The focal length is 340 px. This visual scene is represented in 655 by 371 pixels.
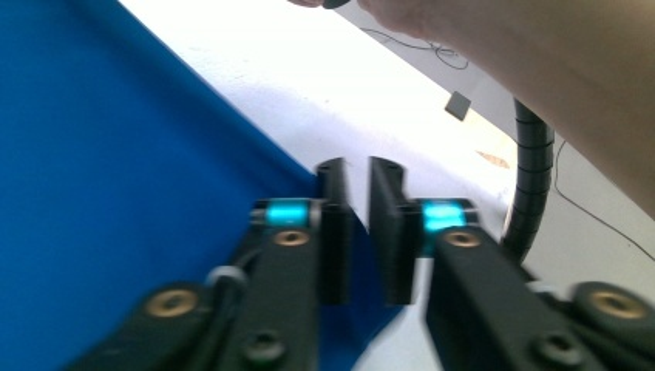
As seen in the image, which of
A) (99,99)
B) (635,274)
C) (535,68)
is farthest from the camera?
(635,274)

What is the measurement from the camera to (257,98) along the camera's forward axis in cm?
20.1

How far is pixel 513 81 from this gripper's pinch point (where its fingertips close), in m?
0.078

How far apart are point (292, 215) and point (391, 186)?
32 mm

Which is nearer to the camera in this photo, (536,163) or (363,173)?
(536,163)

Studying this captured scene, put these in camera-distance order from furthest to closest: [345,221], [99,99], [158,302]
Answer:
[99,99], [345,221], [158,302]

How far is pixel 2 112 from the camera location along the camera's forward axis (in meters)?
0.126

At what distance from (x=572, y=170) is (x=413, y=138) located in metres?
2.108

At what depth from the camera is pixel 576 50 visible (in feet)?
0.357

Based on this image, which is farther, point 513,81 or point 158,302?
point 513,81

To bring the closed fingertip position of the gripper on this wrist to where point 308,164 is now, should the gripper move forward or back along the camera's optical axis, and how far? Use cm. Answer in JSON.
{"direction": "forward", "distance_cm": 7.2}

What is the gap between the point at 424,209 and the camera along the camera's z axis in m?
0.088

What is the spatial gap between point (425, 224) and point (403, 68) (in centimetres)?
24.8

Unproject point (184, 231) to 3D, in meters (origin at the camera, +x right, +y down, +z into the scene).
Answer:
(-0.060, 0.019, 0.141)

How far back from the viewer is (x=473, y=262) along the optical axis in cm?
6.6

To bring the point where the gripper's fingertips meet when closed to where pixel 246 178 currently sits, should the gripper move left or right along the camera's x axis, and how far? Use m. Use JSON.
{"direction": "left", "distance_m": 0.050}

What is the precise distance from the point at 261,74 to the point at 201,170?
0.087 m

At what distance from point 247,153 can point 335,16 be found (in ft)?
0.711

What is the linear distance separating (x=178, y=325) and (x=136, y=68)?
0.159 metres

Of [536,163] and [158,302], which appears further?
[536,163]

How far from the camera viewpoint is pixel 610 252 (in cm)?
153.8

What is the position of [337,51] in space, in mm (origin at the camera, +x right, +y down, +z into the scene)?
(8, -110, 274)

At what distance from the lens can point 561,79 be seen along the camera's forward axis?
0.117 meters

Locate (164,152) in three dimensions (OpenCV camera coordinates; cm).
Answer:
(-7.8, -1.6, 16.0)

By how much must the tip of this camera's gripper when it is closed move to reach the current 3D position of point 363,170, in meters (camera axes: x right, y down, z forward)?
(0.011, -0.011, 0.086)

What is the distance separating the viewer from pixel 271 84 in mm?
215

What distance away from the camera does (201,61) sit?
204 mm
